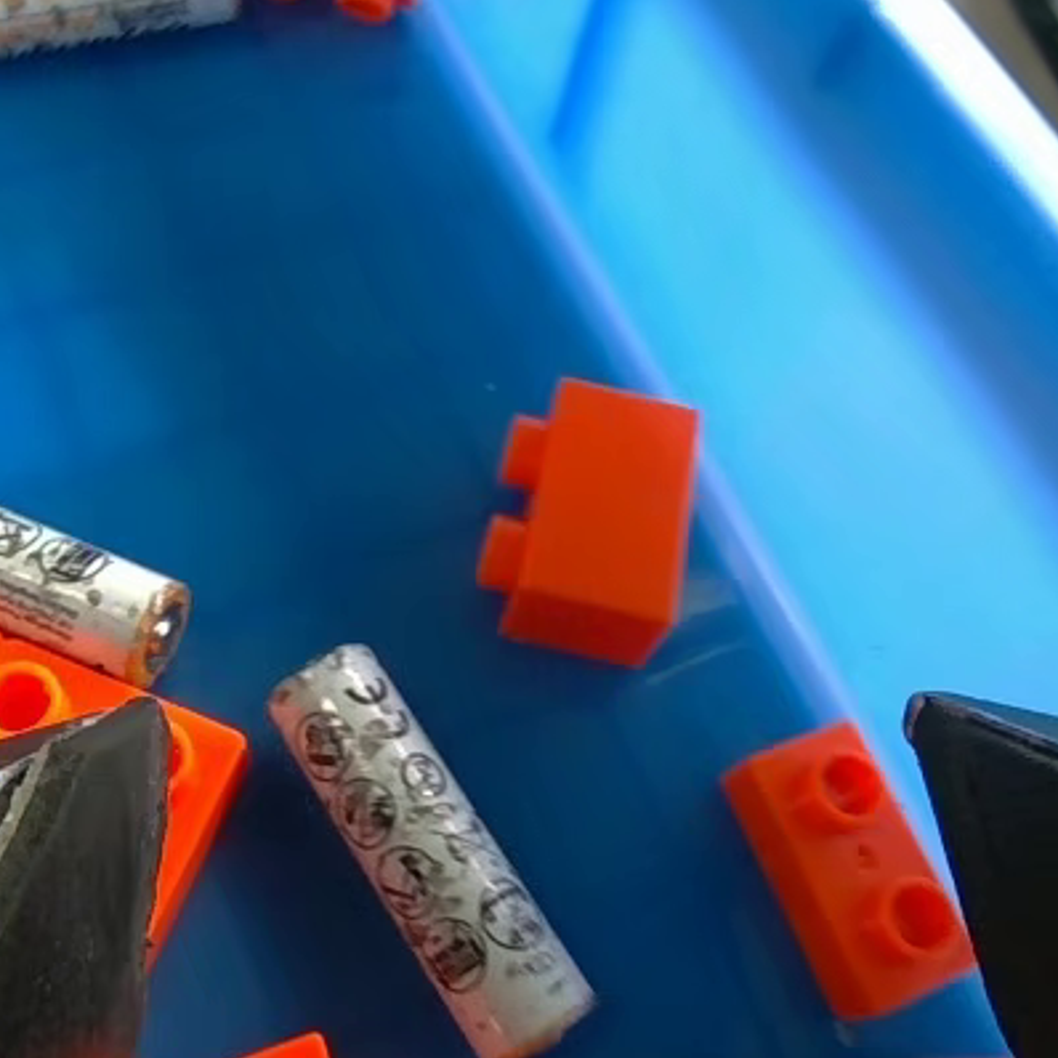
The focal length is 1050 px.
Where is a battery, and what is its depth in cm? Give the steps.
Position in the image: (495, 960)
Opposite edges: (307, 665), (549, 1047)
Size in pixels = sqrt((549 - 307)^2 + (1047 - 665)^2) = 452 px
Physical size ≈ 4.8 cm
Distance from the camera = focal length * physical size / size in pixels = 1050 * 4.8 / 452 = 11.2 cm
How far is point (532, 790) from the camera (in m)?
0.13
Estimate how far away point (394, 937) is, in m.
0.12
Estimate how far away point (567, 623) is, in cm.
12.8
